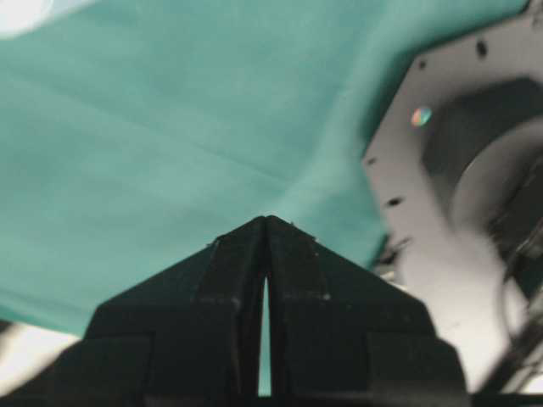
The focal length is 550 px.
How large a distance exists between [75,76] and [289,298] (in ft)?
1.222

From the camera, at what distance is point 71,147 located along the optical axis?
0.445 m

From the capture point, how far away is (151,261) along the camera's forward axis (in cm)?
49.1

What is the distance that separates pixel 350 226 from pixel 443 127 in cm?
11.3

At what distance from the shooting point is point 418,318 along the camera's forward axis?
84mm

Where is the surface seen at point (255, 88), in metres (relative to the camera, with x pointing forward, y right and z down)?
(0.410, -0.009, -0.091)

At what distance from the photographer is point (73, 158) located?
1.472 ft

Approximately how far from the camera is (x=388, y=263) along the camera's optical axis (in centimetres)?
46.0

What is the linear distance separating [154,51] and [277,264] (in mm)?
327

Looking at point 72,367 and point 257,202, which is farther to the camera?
point 257,202

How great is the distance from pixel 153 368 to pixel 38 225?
0.444 metres

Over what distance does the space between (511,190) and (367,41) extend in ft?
0.470

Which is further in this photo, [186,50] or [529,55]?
[186,50]

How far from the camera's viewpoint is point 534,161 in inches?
12.57

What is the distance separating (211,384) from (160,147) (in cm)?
37.6

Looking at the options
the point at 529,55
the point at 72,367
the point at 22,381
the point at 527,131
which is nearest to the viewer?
the point at 72,367

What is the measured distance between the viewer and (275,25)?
1.273ft

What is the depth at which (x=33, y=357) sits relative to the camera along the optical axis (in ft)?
1.825

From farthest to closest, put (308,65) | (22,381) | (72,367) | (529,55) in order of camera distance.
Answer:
(22,381) → (308,65) → (529,55) → (72,367)

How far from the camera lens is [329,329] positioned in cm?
8.3

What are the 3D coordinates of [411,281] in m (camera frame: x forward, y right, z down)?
(0.466, 0.120, 0.059)

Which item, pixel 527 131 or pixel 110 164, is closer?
pixel 527 131

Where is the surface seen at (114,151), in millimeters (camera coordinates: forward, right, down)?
(444, -124, -48)
